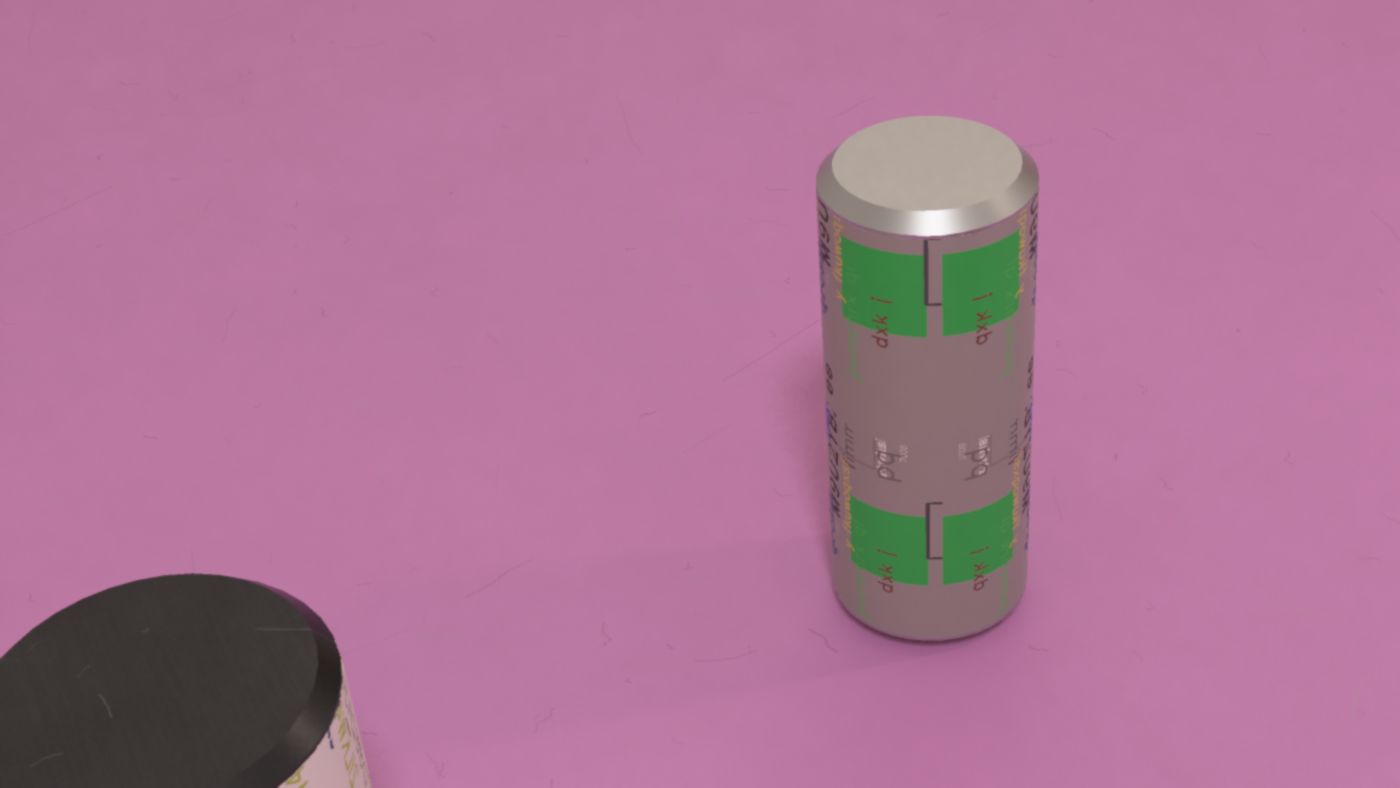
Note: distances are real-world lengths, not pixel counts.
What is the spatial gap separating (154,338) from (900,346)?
309 millimetres

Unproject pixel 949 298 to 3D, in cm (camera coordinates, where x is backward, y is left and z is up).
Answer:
(-48.3, -5.8, 2.2)

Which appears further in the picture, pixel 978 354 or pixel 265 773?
pixel 978 354

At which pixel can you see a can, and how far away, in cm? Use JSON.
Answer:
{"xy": [928, 371], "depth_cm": 49.6}

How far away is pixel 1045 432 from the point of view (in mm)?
622

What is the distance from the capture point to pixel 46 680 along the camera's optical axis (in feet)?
1.322

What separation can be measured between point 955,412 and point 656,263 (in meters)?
0.229

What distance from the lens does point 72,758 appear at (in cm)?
38.5

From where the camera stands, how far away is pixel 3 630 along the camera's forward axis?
1.913 feet

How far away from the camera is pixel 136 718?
0.393 meters

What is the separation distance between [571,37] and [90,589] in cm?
35.5

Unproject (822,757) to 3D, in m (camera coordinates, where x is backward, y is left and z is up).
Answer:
(-0.522, -0.031, -0.092)

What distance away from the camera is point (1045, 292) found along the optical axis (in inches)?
26.88

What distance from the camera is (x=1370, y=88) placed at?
0.777m

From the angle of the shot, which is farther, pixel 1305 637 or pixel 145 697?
pixel 1305 637

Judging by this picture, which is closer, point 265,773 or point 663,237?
point 265,773

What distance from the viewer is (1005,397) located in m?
0.508

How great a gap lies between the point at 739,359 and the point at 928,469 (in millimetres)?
160
